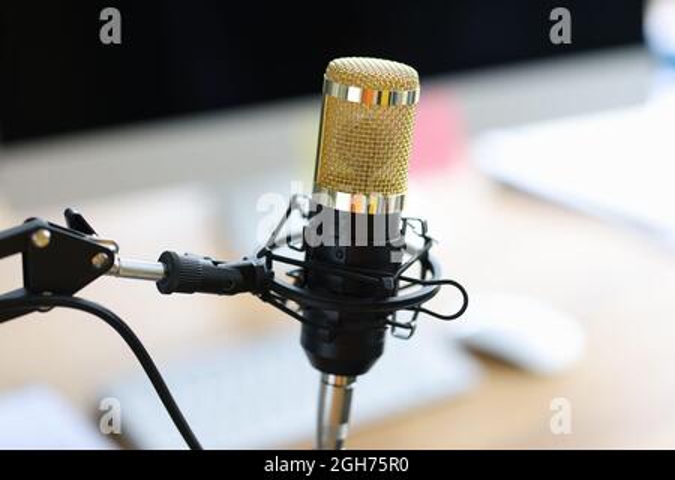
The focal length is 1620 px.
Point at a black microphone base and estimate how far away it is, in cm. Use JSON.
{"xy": [341, 326], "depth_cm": 76.2}
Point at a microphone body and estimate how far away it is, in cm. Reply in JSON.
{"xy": [357, 206], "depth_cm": 74.6}
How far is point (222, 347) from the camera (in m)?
1.266
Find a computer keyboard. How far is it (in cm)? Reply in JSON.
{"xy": [284, 392], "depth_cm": 119.9}
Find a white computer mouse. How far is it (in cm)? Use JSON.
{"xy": [522, 333], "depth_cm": 128.7}
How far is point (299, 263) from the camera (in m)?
0.752
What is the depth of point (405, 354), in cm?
126.6
